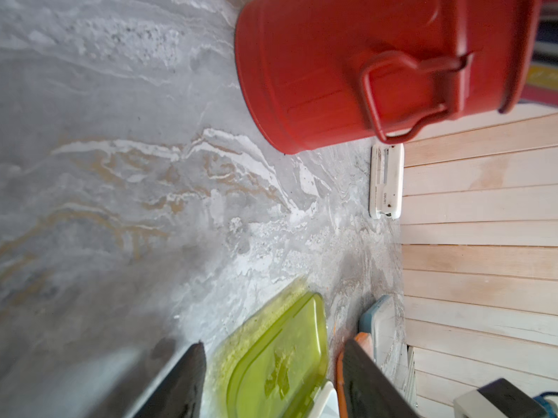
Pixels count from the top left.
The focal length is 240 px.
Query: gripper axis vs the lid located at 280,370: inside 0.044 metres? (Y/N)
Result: N
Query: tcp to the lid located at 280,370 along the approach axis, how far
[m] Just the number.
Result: 0.033
